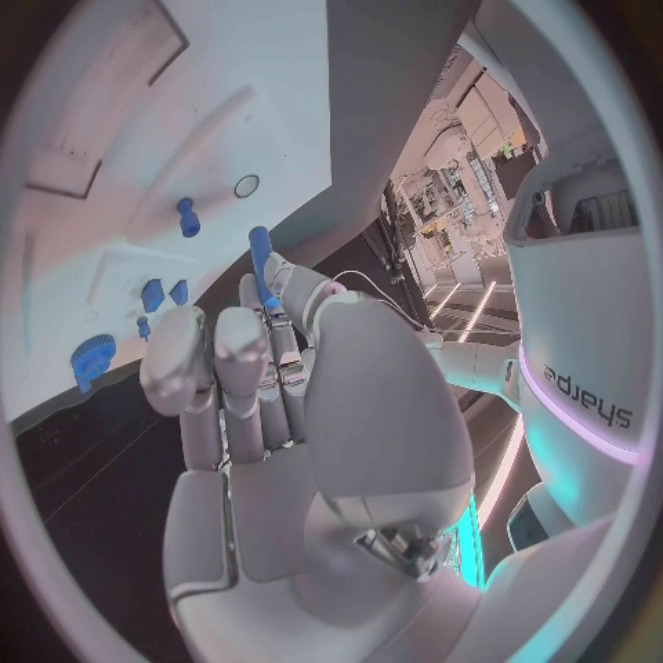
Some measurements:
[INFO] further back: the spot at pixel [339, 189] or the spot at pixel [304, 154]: the spot at pixel [339, 189]
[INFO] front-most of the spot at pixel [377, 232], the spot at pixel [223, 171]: the spot at pixel [223, 171]
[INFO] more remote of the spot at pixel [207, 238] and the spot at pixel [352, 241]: the spot at pixel [352, 241]
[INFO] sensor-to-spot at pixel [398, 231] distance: 585 millimetres
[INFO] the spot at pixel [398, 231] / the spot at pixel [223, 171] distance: 616 millimetres
